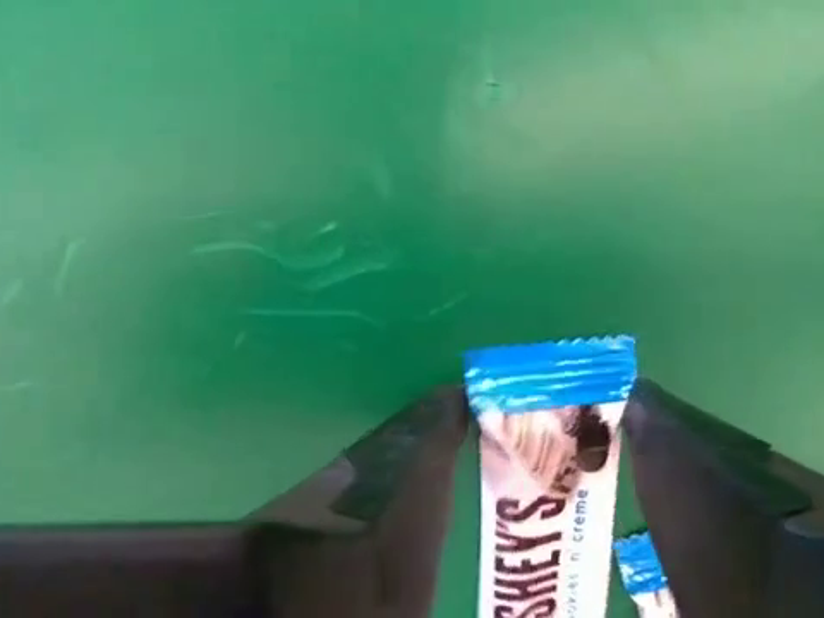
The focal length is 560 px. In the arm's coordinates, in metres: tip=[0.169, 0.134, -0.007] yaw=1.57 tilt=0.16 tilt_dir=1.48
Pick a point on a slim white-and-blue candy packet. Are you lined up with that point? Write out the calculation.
Slim white-and-blue candy packet: at (543, 481)
Going straight down, the gripper lands at: (543, 405)
Gap right in the picture: about -0.004 m
Gap up in the picture: about -0.004 m
Picture right, in the arm's axes = (cos(yaw), sin(yaw)) = (cos(1.57), sin(1.57)) = (0.001, 1.000)
Picture up, in the arm's axes = (-sin(yaw), cos(yaw)) = (-1.000, 0.001)
Move = gap right * picture right + gap up * picture up = -0.004 * (0.001, 1.000) + (-0.004) * (-1.000, 0.001) = (0.004, -0.004) m
New position = tip + move = (0.169, 0.134) + (0.004, -0.004) = (0.173, 0.130) m
Length of the move = sqrt(0.004^2 + (-0.004)^2) = 0.006 m
Lined up (within 0.02 m)? 0.006 < 0.02, so yes
